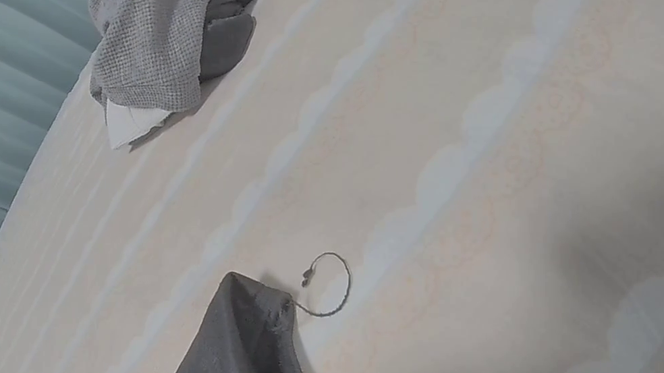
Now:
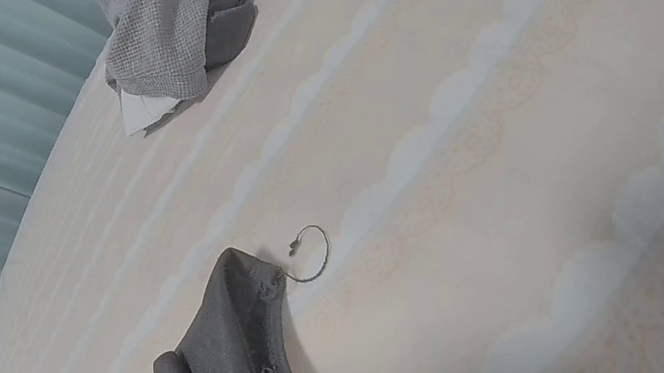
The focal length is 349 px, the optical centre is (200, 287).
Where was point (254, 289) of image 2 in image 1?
[260, 319]
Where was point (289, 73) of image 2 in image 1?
[294, 85]
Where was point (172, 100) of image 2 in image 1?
[162, 112]
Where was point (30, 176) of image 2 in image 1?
[10, 190]
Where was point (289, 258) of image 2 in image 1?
[302, 288]
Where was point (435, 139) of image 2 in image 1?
[470, 159]
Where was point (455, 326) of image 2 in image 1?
[504, 370]
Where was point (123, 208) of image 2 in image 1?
[106, 227]
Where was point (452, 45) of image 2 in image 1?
[480, 59]
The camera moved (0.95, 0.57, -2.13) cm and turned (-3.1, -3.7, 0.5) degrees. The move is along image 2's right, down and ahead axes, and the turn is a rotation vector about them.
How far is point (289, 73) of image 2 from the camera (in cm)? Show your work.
In image 1: (294, 85)
Lens distortion: too large to triangulate
Depth by eye ~ 18.5 cm
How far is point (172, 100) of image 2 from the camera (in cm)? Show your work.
In image 1: (162, 112)
Lens distortion: too large to triangulate
Depth by eye ~ 26.9 cm
